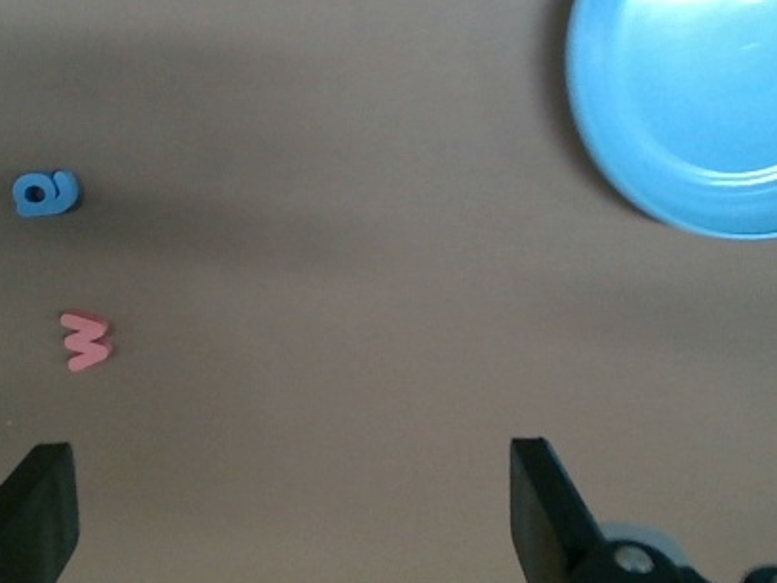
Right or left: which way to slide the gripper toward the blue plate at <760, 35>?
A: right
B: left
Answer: A
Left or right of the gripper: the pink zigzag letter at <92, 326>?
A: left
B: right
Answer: A
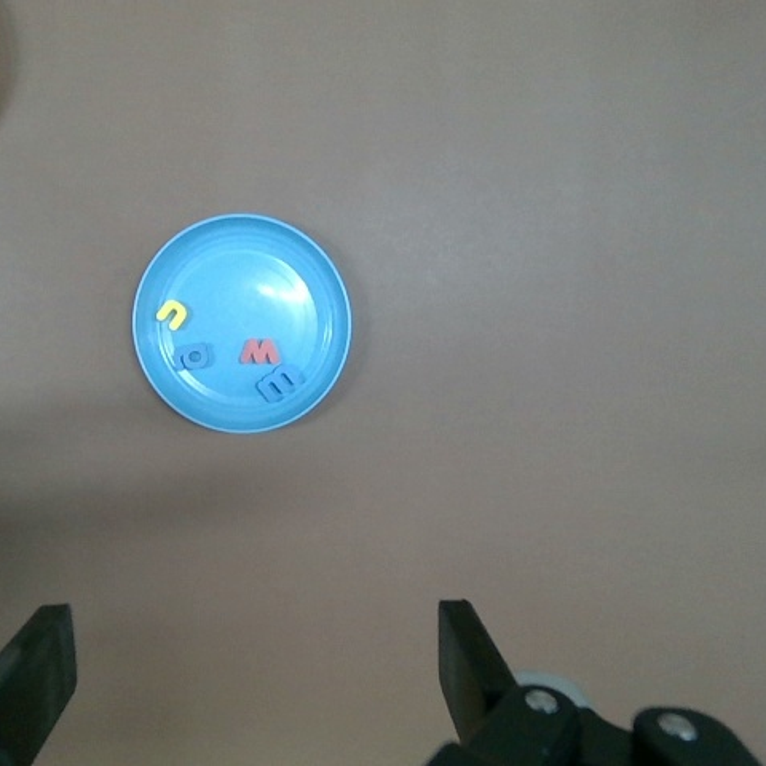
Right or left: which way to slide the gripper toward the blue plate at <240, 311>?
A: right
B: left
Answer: B
